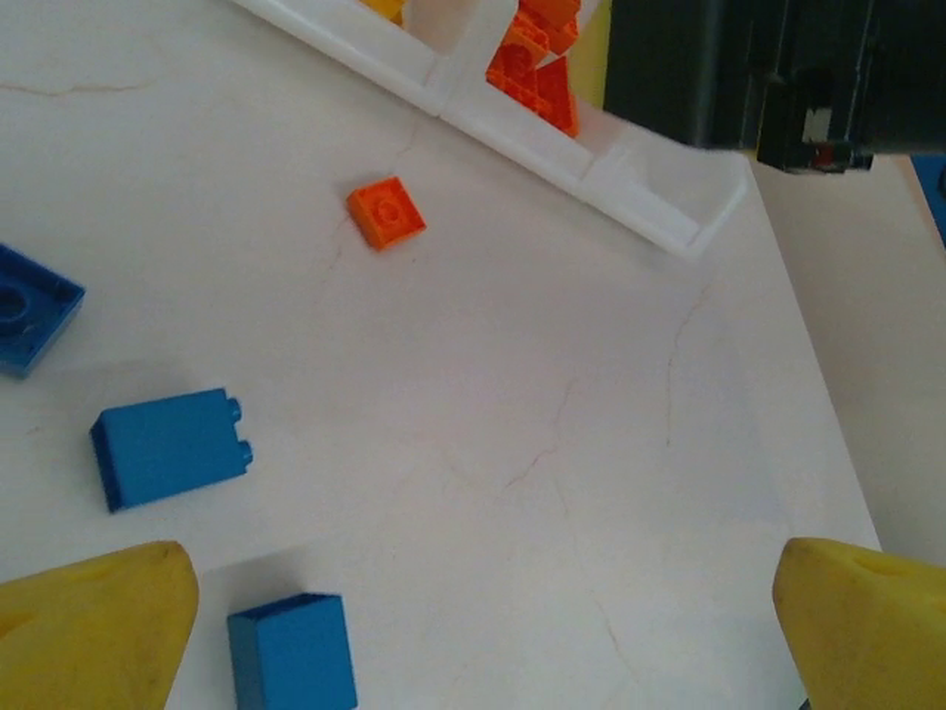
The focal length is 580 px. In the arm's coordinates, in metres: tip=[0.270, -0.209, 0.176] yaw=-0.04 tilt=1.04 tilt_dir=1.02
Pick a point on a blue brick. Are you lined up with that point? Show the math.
Blue brick: at (290, 651)
Going straight down, the gripper lands at: (203, 587)
Error right in the picture ≈ 0.024 m
Error up in the picture ≈ -0.020 m
Picture right, in the arm's axes = (cos(yaw), sin(yaw)) = (cos(-0.04), sin(-0.04)) = (0.999, -0.040)
Picture up, in the arm's axes = (-sin(yaw), cos(yaw)) = (0.040, 0.999)
Move = error right · picture right + error up · picture up = 0.024 · (0.999, -0.040) + (-0.020) · (0.040, 0.999) = (0.023, -0.021) m
Target = tip + move = (0.270, -0.209) + (0.023, -0.021) = (0.293, -0.230) m
Distance to move = √(0.023² + (-0.021)²) = 0.031 m
Lined up (within 0.02 m)? 0.031 ≥ 0.02, so no
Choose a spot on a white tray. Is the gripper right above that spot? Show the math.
White tray: at (677, 206)
Going straight down, the gripper lands at: (203, 587)
Error right in the picture ≈ 0.299 m
Error up in the picture ≈ 0.282 m
Picture right, in the arm's axes = (cos(yaw), sin(yaw)) = (cos(-0.04), sin(-0.04)) = (0.999, -0.040)
Picture up, in the arm's axes = (-sin(yaw), cos(yaw)) = (0.040, 0.999)
Move = error right · picture right + error up · picture up = 0.299 · (0.999, -0.040) + 0.282 · (0.040, 0.999) = (0.310, 0.270) m
Target = tip + move = (0.270, -0.209) + (0.310, 0.270) = (0.580, 0.061) m
Distance to move = √(0.310² + 0.270²) = 0.411 m
Lined up (within 0.02 m)? 0.411 ≥ 0.02, so no
